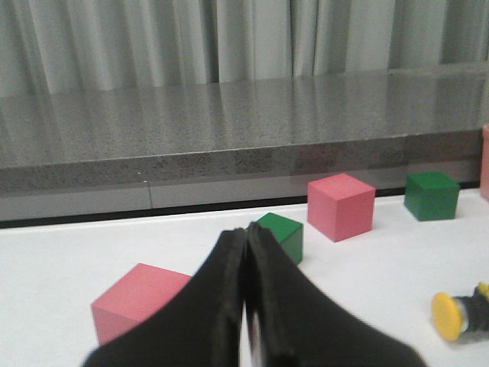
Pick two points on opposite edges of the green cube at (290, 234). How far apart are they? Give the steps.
Physical span ≈ 5.5 cm
Opposite edges: (269, 212), (303, 248)
Span in the image = √((303 - 269)² + (248 - 212)²) = 50 px
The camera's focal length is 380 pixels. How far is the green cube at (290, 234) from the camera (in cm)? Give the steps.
Depth = focal length × physical span / span in the image = 380 × 5.5 / 50 = 41.8 cm
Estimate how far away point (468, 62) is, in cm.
111.2
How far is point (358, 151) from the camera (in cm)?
52.6
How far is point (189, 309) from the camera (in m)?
0.07
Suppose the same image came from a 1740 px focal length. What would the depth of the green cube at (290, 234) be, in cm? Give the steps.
Depth = focal length × physical span / span in the image = 1740 × 5.5 / 50 = 191.4 cm
